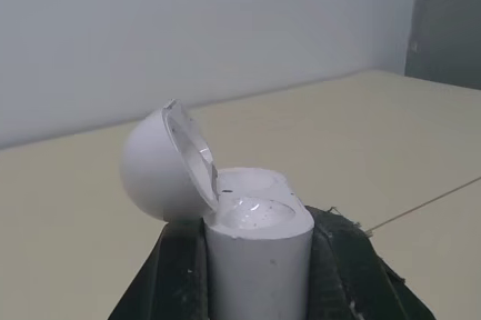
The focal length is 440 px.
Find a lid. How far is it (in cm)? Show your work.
Pixel: (168, 171)
Edges: (143, 121), (192, 218)
Size in pixels = √((192 − 143)² + (218 − 121)²) = 109 px
True size ≈ 2.0 cm
Depth = focal length × true size / size in pixels = 440 × 2.0 / 109 = 8.1 cm
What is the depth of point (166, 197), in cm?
7.9
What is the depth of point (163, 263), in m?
0.069
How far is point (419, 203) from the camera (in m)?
0.370
